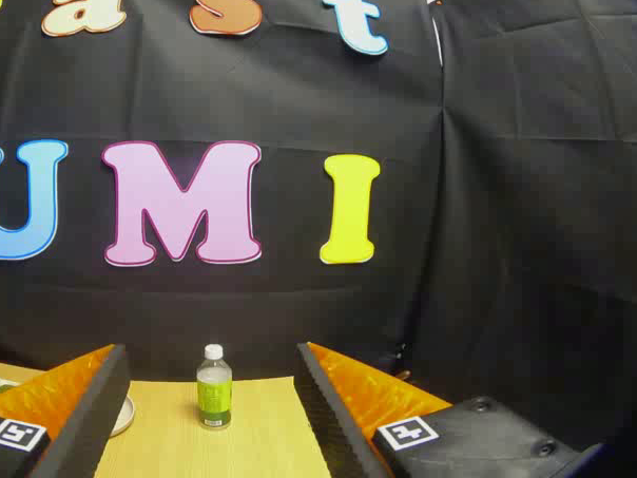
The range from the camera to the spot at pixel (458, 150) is 1.02 meters.
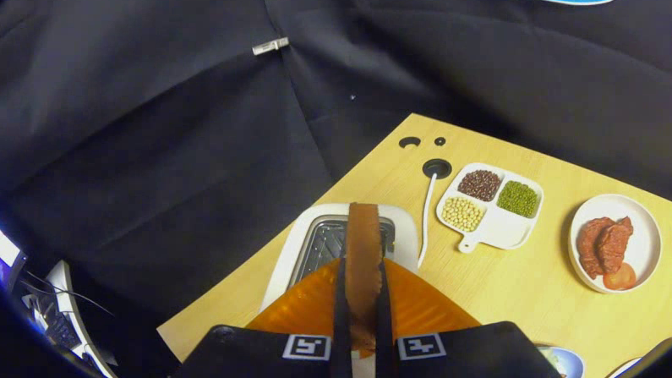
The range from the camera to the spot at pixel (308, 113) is 0.83 meters.
